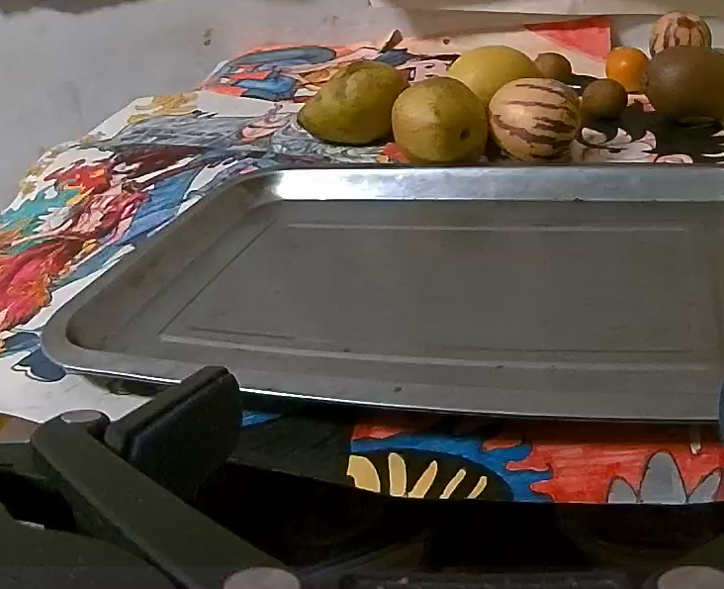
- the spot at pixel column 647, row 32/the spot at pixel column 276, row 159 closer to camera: the spot at pixel column 276, row 159
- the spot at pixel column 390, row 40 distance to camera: 67 cm
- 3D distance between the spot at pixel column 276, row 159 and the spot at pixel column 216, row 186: 6 cm
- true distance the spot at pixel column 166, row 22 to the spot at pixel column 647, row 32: 50 cm
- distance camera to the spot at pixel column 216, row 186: 41 cm
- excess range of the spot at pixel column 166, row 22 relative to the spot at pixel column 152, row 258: 41 cm
